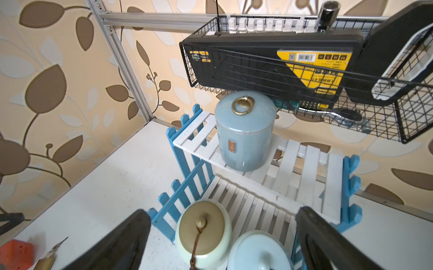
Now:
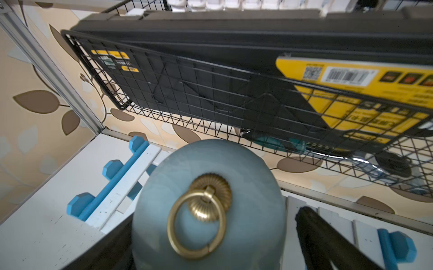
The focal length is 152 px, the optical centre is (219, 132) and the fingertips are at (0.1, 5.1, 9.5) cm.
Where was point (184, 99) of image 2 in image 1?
[231, 76]
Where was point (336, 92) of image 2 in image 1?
[303, 65]
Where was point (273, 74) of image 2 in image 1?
[276, 58]
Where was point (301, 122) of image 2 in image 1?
[292, 84]
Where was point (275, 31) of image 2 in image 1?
[276, 40]
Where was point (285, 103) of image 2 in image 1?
[283, 73]
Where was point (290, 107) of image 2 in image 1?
[285, 75]
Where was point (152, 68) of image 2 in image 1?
[219, 59]
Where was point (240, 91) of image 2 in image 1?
[261, 68]
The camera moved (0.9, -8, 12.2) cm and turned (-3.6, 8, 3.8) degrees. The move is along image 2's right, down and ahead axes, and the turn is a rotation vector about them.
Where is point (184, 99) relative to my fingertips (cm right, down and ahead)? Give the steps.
Same point in image 1: (231, 76)
Lens distortion: small, but non-square pixels can throw off triangulation
Estimated depth ≈ 14.1 cm
Right of the camera ≈ -3.3 cm
Down from the camera ≈ -2.8 cm
From the fingertips = (right, down, depth) - fingertips = (-3.3, -2.8, 14.1) - (0.1, 5.1, 9.5) = (-3.4, -7.9, 4.6) cm
Between the fingers? no
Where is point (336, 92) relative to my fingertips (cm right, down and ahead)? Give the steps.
Same point in image 1: (303, 65)
Lens distortion: small
Corrected for the turn = (303, 65) rotated by (3.6, -8, -3.8) degrees = (275, 53)
Disparity in x = 275 - 336 = -61 px
Pixels from centre = 275 - 219 = 56 px
Depth = (focal length * move right - pixels from centre * move ahead) / disparity = (152 * 0.9 - 56 * 12.2) / (-61) = (136.8 - 683.2) / (-61) = -546.4 / (-61) = 9.0 cm
Right of the camera ≈ 6.9 cm
Down from the camera ≈ -2.2 cm
From the fingertips = (right, down, depth) - fingertips = (6.9, -2.2, 9.0) - (0.1, 5.1, 9.5) = (6.8, -7.3, -0.5) cm
Between the fingers? no
